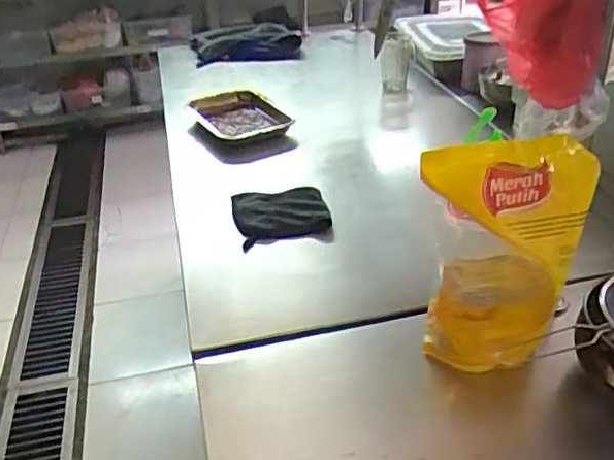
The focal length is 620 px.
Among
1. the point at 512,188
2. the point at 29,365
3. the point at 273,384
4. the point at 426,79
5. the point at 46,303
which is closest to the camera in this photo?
the point at 512,188

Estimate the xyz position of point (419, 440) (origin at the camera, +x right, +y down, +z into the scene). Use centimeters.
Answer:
(12.4, 23.2, 67.9)

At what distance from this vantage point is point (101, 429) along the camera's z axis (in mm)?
1832

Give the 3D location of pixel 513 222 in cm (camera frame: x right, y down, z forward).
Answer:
(22.5, -0.8, 67.5)

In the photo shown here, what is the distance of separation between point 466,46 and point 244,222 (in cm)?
94.8

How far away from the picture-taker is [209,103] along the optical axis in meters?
1.614

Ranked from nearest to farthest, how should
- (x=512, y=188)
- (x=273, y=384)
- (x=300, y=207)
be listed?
(x=512, y=188)
(x=273, y=384)
(x=300, y=207)

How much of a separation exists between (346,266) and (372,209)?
7.50 inches

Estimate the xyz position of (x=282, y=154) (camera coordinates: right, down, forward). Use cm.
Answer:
(-5.4, -16.5, 134.0)

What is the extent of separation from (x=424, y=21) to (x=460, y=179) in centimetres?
175.0

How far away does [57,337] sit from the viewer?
7.520 feet

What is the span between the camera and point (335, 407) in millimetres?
727

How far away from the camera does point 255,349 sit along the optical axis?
0.814m

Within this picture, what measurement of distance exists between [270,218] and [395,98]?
76.0 centimetres

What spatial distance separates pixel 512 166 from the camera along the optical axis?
0.667 meters

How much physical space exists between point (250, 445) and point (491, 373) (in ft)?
0.977

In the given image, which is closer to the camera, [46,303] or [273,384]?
[273,384]

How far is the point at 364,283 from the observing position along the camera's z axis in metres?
1.026

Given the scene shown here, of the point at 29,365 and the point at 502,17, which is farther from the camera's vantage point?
the point at 29,365

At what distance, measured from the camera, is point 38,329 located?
2.373m

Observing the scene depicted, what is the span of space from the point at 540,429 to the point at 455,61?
1.261 m

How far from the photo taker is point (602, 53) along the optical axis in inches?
27.56

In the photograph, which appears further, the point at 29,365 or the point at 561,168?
the point at 29,365
